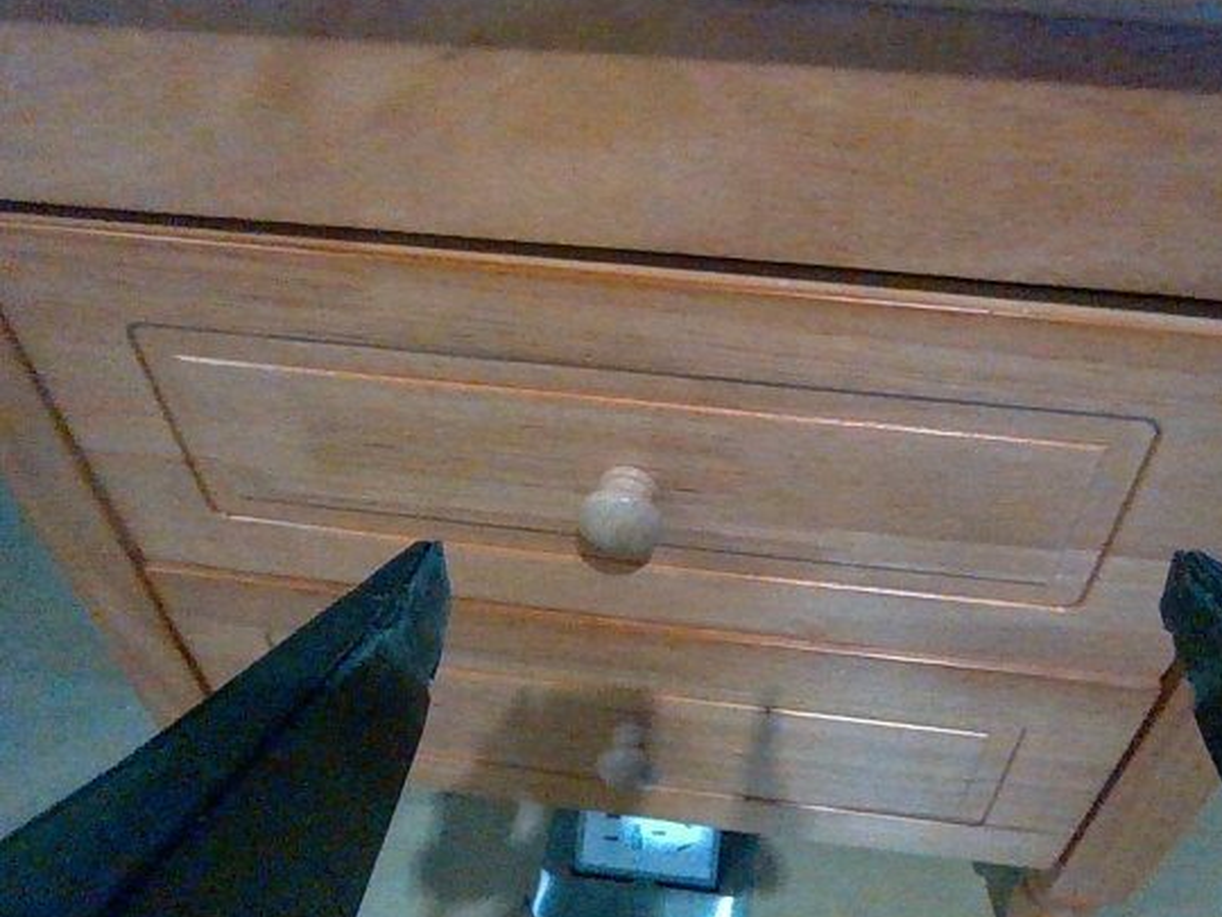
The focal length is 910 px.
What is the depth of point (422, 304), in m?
0.245
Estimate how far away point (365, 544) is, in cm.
31.4
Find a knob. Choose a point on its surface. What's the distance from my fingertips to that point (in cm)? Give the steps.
Where the fingertips would meet: pixel (802, 583), depth ≈ 10.2 cm
Knob: pixel (616, 512), depth ≈ 27.5 cm
Forward = object depth - fingertip depth = 27.5 - 10.2 = 17.3 cm
Right of the fingertips ≈ -4.1 cm
Down from the fingertips ≈ 1.5 cm
Total distance = sqrt(forward^2 + right^2 + down^2) = sqrt(17.3^2 + (-4.1)^2 + 1.5^2) = 17.8 cm
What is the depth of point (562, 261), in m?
0.233
